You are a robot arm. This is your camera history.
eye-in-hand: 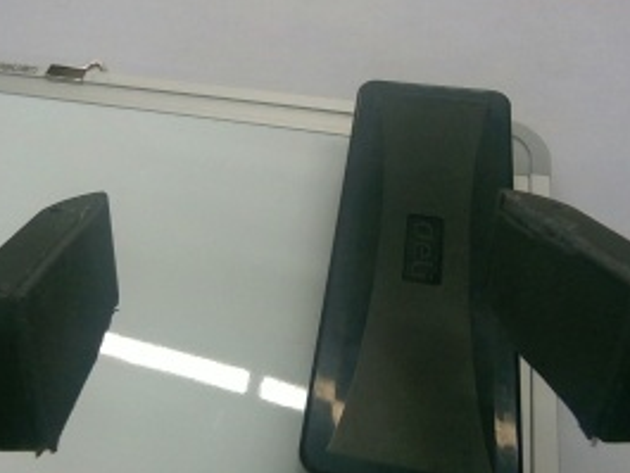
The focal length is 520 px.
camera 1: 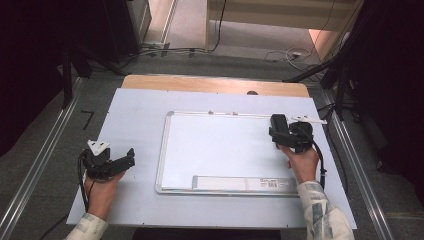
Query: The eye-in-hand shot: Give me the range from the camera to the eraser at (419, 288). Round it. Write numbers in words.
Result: fourteen centimetres
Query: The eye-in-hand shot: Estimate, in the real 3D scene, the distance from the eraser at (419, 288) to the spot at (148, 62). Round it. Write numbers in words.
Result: eighteen centimetres
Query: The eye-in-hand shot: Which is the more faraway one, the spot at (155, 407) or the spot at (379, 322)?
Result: the spot at (155, 407)
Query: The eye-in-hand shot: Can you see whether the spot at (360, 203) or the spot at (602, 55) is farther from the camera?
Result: the spot at (602, 55)
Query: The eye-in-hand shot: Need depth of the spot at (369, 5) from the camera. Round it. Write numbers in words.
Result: twenty-six centimetres
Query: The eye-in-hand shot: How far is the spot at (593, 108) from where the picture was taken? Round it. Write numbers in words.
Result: twenty-three centimetres
